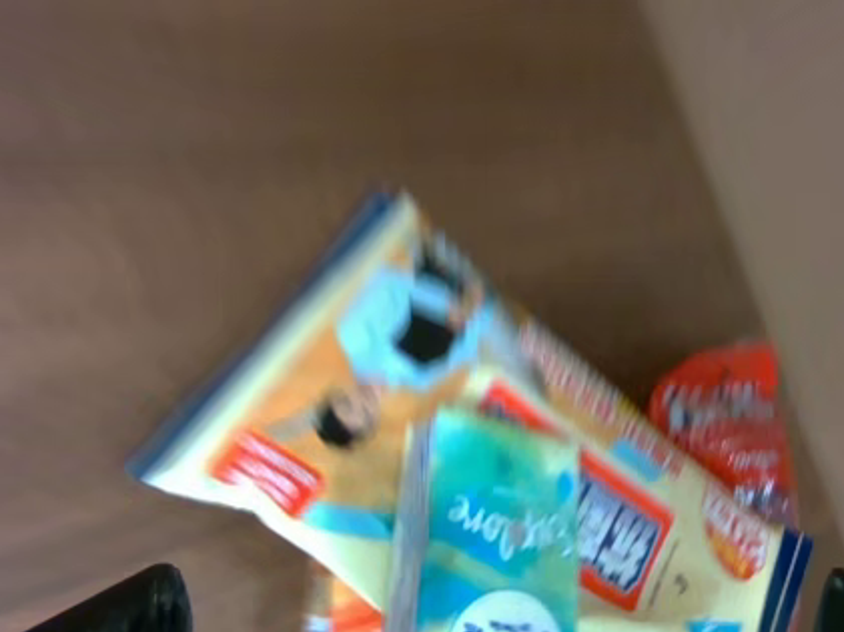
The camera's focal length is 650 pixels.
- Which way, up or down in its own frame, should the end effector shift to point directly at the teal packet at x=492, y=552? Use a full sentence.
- In the gripper's own frame, the vertical direction toward the teal packet at x=492, y=552 is down.
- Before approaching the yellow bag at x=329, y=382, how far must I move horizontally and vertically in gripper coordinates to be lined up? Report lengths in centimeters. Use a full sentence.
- The sideways and vertical offset from the gripper's axis to the yellow bag at x=329, y=382 is 5.7 cm left and 2.3 cm down.
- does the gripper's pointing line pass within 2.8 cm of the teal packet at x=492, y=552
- no
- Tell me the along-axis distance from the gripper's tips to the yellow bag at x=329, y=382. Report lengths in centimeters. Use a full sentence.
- Only counting the approach direction, the yellow bag at x=329, y=382 is forward of the fingertip plane by 11.6 cm.
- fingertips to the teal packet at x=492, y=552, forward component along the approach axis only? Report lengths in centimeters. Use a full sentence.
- Along the tool axis, the teal packet at x=492, y=552 sits beyond the tool tip by 7.3 cm.
